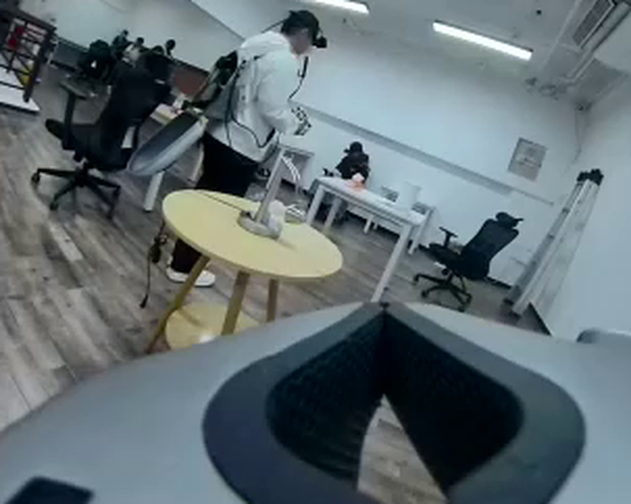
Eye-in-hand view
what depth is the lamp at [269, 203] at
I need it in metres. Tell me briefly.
Approximately 1.04m.

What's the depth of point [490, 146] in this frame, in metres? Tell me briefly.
4.03m, roughly.

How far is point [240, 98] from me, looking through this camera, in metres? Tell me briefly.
1.47m, roughly.

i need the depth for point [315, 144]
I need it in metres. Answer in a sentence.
The camera is 5.29m from point [315, 144].

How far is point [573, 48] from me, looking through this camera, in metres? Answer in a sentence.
It's 2.32m away.

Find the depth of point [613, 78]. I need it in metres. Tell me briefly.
Depth: 2.39m.

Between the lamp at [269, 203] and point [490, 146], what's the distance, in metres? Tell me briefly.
About 4.28m.

